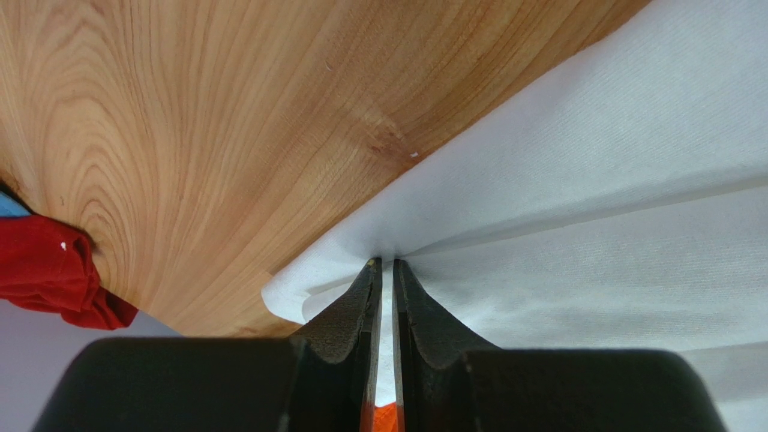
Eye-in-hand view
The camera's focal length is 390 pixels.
**Is the red cloth near column 45, row 270 at a distance of less than 60cm from the tips of the gripper fingers?
[A] Yes
[B] No**
A

